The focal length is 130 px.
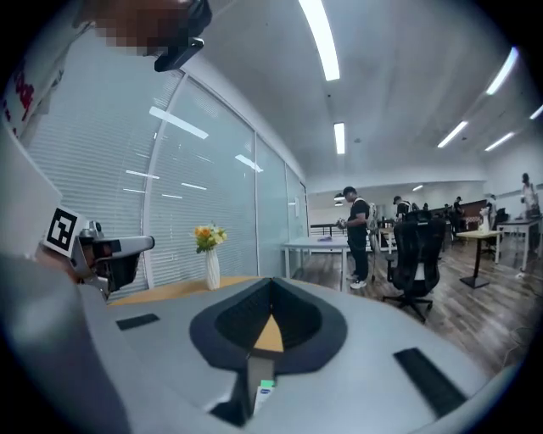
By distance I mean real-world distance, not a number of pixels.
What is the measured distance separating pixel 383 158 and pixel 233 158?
198.42 inches

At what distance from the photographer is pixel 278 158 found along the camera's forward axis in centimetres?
226.1

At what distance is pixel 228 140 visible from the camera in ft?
3.764

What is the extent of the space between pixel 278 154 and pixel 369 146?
3466mm

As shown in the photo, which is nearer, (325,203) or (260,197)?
(260,197)

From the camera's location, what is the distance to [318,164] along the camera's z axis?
432.5cm

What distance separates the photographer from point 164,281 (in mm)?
564

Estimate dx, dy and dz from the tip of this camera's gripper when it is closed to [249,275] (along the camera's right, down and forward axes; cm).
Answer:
(-23.6, 54.6, 114.6)

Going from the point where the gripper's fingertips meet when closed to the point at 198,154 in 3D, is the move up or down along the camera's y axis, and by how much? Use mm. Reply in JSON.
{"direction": "up", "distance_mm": 535}

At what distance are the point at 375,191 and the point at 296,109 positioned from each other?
155.63 inches

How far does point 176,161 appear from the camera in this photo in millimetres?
701

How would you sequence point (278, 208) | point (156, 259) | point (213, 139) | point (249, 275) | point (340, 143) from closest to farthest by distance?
1. point (156, 259)
2. point (213, 139)
3. point (249, 275)
4. point (278, 208)
5. point (340, 143)

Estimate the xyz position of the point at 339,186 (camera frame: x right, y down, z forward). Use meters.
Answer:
(2.260, -1.022, 3.971)

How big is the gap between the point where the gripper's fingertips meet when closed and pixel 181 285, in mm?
746

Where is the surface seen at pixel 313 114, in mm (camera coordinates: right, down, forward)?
(977, -2467, 2501)

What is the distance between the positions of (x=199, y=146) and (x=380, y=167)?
16.385 ft

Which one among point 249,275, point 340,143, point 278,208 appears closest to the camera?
point 249,275

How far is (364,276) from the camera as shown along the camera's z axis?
5.854 feet

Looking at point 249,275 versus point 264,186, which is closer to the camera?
point 249,275

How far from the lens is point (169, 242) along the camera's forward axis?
2.093ft

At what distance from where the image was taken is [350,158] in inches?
153.81

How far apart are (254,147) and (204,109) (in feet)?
2.583

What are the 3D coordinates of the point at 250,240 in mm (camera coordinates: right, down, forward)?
(-232, 246, 1344)

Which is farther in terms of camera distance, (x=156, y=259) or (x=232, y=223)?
(x=232, y=223)

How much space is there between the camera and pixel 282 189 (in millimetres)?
2285

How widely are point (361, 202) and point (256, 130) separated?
1.914 m

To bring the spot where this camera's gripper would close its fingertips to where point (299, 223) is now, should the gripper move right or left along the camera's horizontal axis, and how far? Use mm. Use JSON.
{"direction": "right", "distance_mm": 646}
